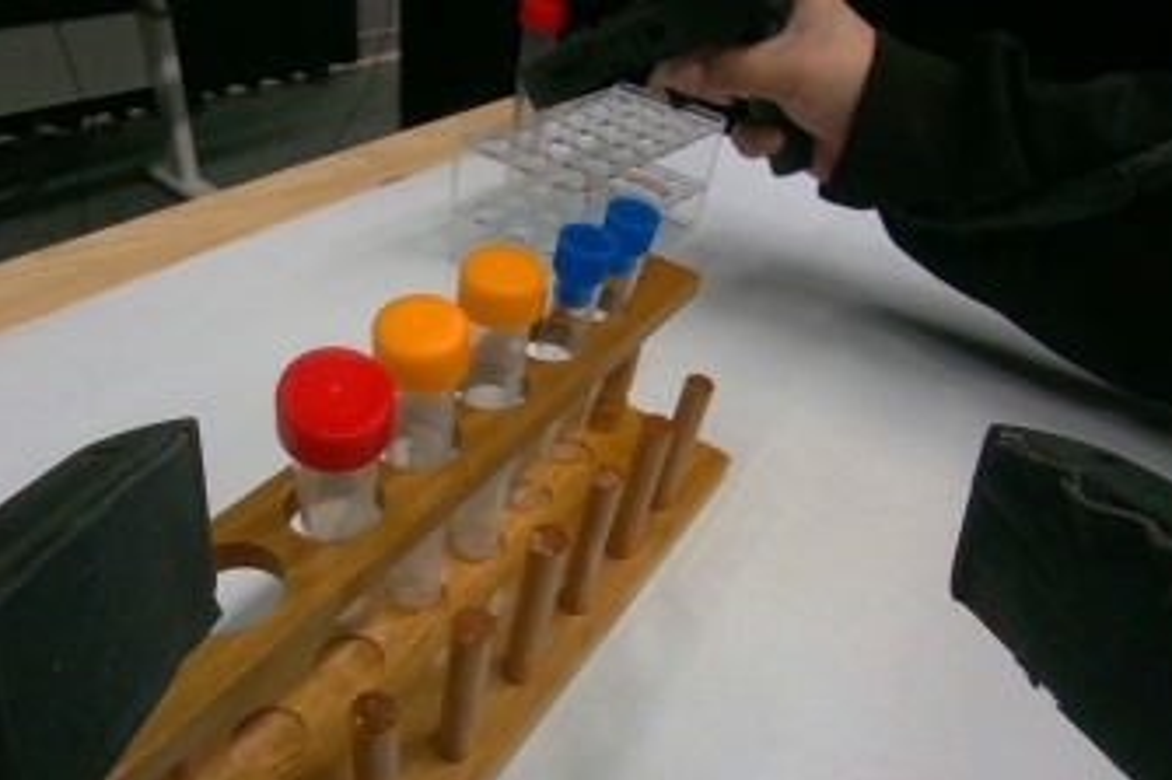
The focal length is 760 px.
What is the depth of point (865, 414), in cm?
36.2
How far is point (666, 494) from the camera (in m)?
0.28
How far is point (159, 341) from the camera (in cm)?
35.5
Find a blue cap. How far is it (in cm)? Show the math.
Position in the image: (586, 253)
Edges: (586, 225), (586, 302)
Apparent span = 302 - 225 = 77 px
Real span ≈ 2.1 cm
Distance = focal length * real span / apparent span = 760 * 2.1 / 77 = 20.7 cm
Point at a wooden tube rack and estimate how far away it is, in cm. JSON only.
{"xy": [236, 764], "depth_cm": 19.6}
